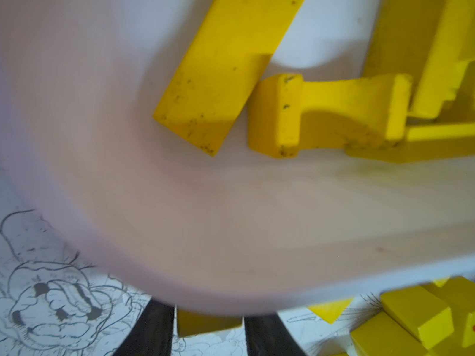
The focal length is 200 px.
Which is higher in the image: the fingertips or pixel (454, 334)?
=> the fingertips
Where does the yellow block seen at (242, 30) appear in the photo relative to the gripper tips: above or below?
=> above
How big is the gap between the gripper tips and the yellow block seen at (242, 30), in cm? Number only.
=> 10.4
